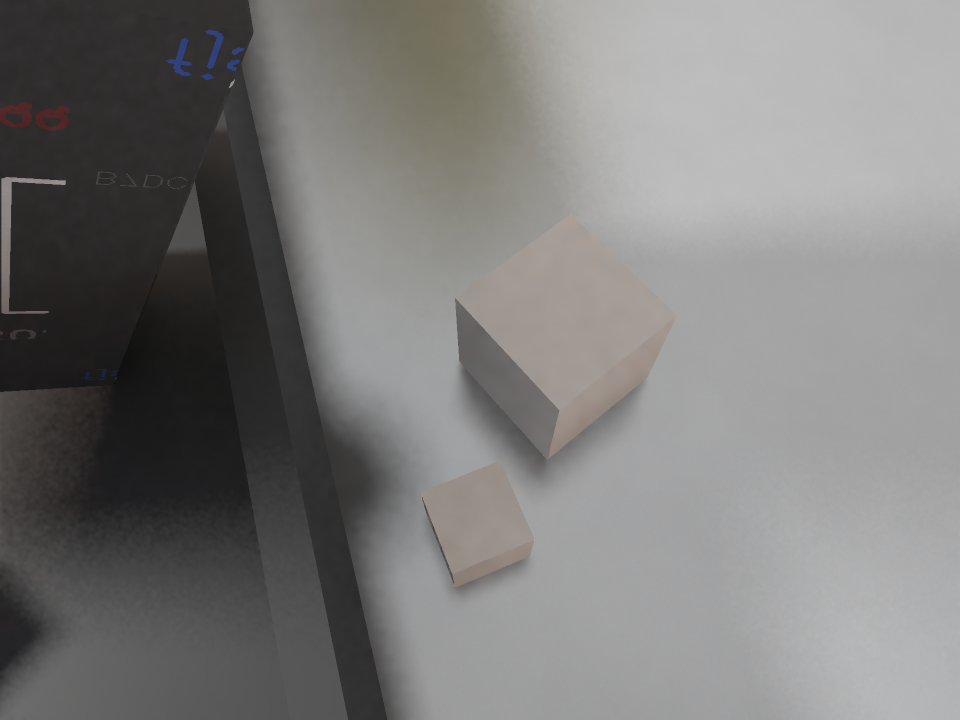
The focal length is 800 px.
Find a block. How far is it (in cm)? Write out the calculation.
Pixel: (478, 523)
Opposite edges: (460, 476), (497, 569)
Size in pixels = sqrt((497 - 460)^2 + (569 - 476)^2) = 100 px
Physical size ≈ 3.0 cm
Distance from the camera = focal length * physical size / size in pixels = 800 * 3.0 / 100 = 24.0 cm
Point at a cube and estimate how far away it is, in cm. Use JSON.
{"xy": [560, 334], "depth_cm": 23.5}
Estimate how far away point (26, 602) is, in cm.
24.7
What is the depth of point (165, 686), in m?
0.237
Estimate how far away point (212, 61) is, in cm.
12.8
